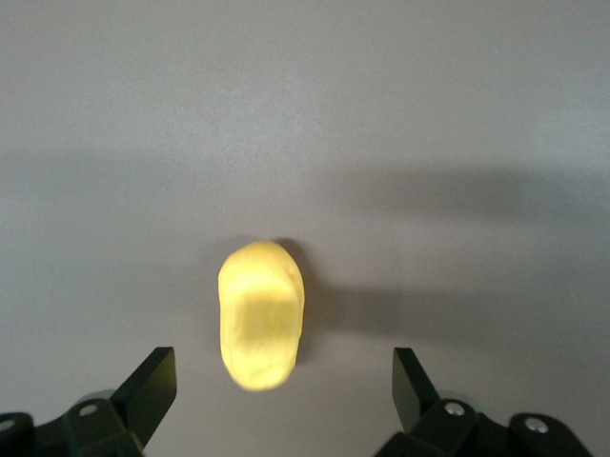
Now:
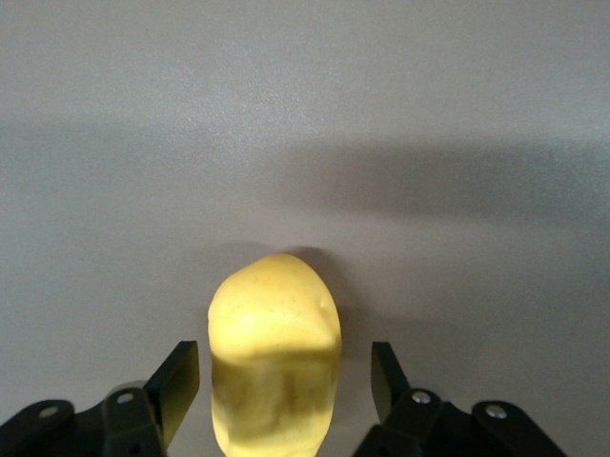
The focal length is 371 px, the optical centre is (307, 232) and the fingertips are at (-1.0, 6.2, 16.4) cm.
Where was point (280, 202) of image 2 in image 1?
[269, 209]
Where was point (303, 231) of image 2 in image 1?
[285, 228]
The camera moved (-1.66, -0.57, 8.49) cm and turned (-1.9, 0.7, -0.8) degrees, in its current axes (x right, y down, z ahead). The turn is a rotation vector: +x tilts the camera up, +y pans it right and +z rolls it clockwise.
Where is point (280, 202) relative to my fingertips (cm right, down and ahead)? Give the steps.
Match in image 1: (269, 209)
Lens distortion: small, but the point shifts too little to triangulate reliably
Depth ≈ 15.5 cm
Right of the camera = (x − centre x) × depth ÷ focal length = (280 − 307) × 15.5 ÷ 371 = -1.1 cm
Down from the camera = (y − centre y) × depth ÷ focal length = (202 − 232) × 15.5 ÷ 371 = -1.3 cm
Offset = (right, down, depth) − fingertips = (-1.1, -1.3, 15.5) − (-1.0, 6.2, 16.4) = (-0.1, -7.5, -0.9) cm
If I closed now, would that point be between the fingertips? no
